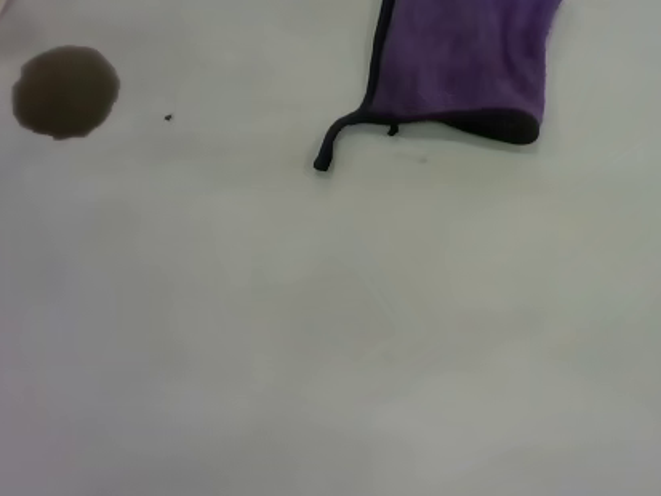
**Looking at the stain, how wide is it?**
about 0.059 m

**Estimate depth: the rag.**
about 0.578 m

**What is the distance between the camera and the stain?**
about 0.573 m

